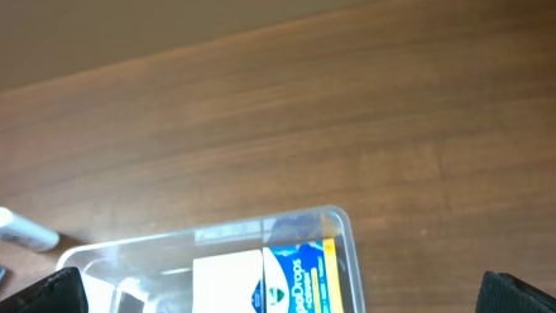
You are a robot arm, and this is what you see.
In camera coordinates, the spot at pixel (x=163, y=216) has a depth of 563 mm.
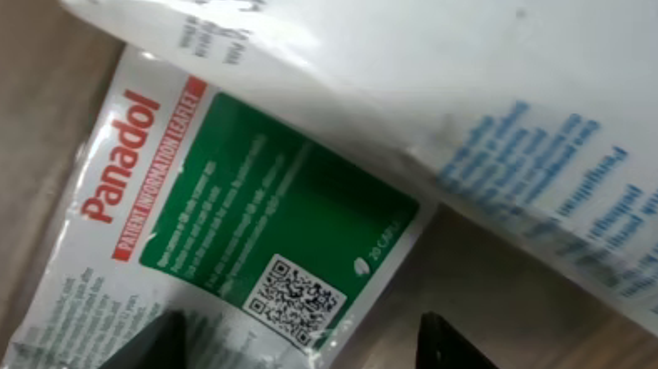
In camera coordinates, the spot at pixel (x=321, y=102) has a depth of 93 mm.
